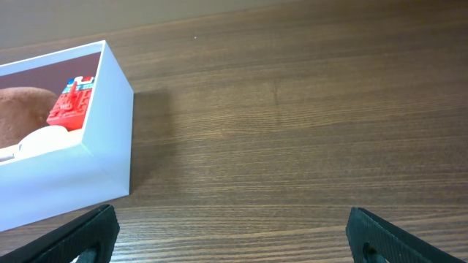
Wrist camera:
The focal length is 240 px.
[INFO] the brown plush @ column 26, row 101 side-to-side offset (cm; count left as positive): 23.3
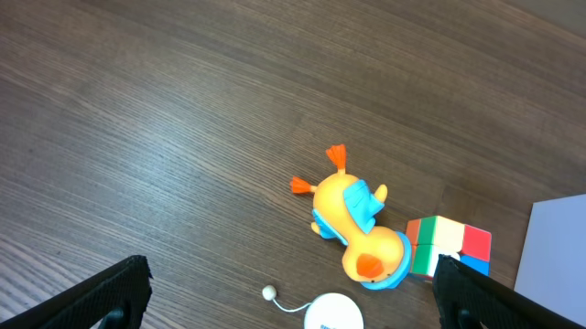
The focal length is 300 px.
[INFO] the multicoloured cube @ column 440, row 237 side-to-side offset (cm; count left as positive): -11.9
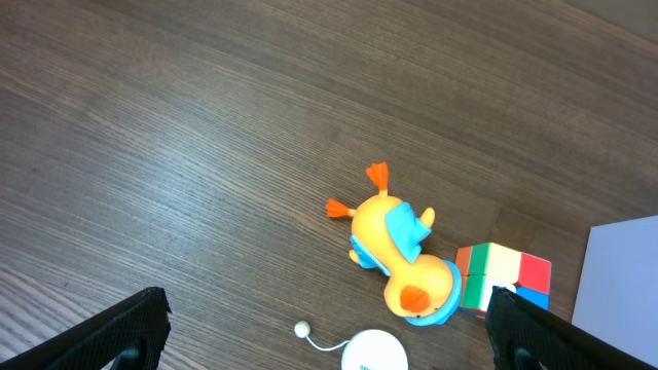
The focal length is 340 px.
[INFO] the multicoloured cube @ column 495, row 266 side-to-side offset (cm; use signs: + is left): -11.9
